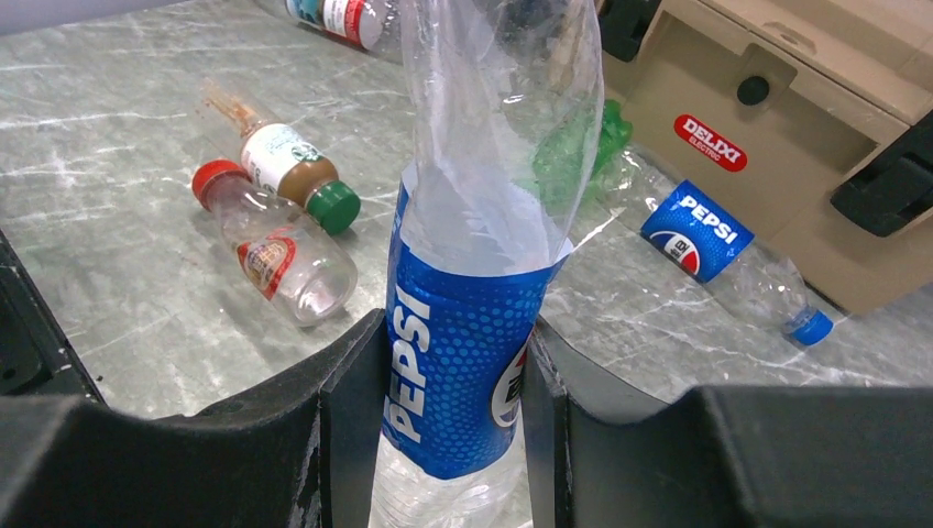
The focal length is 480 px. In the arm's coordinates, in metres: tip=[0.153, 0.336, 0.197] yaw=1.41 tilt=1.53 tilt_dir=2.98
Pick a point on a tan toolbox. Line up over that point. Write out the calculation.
Tan toolbox: at (798, 121)
Spot straight below the gripper: (456, 321)
Offset right in the picture: about 0.288 m
Offset up in the picture: about 0.259 m
Picture right, in the arm's axes = (cos(yaw), sin(yaw)) = (cos(1.41), sin(1.41)) = (0.160, 0.987)
Picture up, in the arm's axes = (-sin(yaw), cos(yaw)) = (-0.987, 0.160)
Move = offset right * picture right + offset up * picture up = 0.288 * (0.160, 0.987) + 0.259 * (-0.987, 0.160) = (-0.210, 0.326) m
Goal = tip + move = (0.153, 0.336) + (-0.210, 0.326) = (-0.057, 0.662) m
Distance to move = sqrt((-0.210)^2 + 0.326^2) = 0.388 m
Lined up before the move (within 0.02 m)? 0.388 >= 0.02, so no
